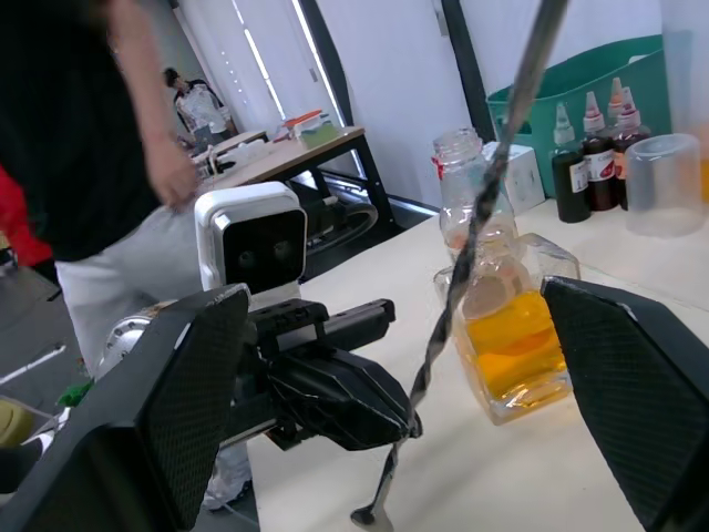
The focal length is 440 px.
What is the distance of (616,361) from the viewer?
7.5 cm

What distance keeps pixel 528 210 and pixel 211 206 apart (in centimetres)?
53.3

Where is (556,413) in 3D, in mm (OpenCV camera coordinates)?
(150, 114, 319)

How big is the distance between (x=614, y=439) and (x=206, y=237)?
0.164 m

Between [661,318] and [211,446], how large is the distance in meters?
0.080

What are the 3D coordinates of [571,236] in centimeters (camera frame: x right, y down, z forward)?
(26.0, -2.8, 51.9)

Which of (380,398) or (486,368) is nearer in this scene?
(380,398)

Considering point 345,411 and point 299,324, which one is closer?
point 345,411

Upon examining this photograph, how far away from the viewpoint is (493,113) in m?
0.638

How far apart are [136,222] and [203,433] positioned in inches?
35.44

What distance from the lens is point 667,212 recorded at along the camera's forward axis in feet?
1.442

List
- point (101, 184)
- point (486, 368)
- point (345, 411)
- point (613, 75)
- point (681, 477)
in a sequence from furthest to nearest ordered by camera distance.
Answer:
point (101, 184)
point (613, 75)
point (486, 368)
point (345, 411)
point (681, 477)

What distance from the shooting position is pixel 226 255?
189 millimetres

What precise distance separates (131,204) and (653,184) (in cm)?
86.1

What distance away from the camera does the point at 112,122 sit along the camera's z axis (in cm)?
84.3

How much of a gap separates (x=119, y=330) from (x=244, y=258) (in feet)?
0.409

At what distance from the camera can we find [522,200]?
60.9 centimetres

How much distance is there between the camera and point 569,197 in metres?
0.528

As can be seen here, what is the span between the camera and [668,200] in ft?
1.427

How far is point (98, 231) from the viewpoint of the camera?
856 mm

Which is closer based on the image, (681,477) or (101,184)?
(681,477)

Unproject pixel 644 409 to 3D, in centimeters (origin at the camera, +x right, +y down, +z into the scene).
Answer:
(4.6, 2.4, 6.9)

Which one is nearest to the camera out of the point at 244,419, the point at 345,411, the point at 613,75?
the point at 345,411
